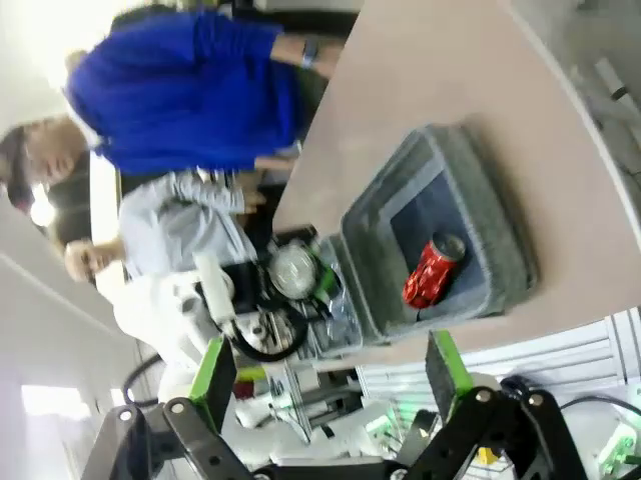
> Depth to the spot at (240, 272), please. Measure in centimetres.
45.3 centimetres.
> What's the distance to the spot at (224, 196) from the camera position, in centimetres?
131.0 centimetres.
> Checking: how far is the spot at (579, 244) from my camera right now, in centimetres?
30.5 centimetres.
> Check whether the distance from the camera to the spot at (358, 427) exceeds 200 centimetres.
No.
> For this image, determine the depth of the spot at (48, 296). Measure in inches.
98.6 inches.
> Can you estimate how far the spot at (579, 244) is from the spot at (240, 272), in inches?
15.6 inches.
